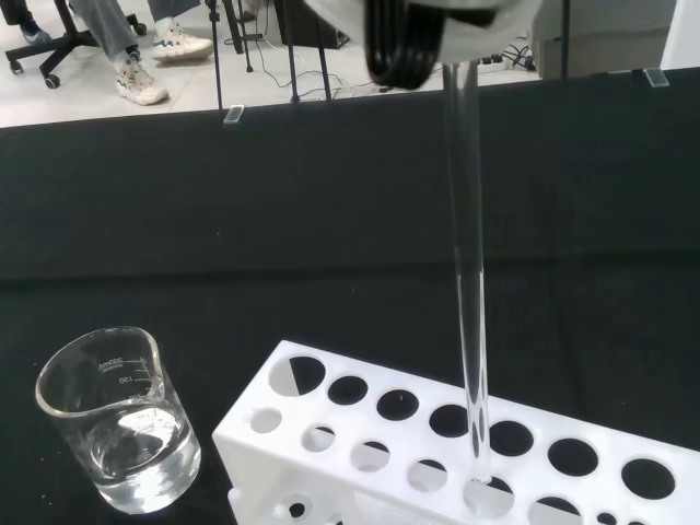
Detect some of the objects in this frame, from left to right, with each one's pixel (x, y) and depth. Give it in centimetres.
1. black office chair: [61, 47]; 325.2 cm
2. glass beaker: [109, 394]; 42.6 cm
3. white sneaker: [132, 82]; 276.1 cm
4. white sneaker: [176, 44]; 309.1 cm
5. white test tube rack: [316, 436]; 34.1 cm

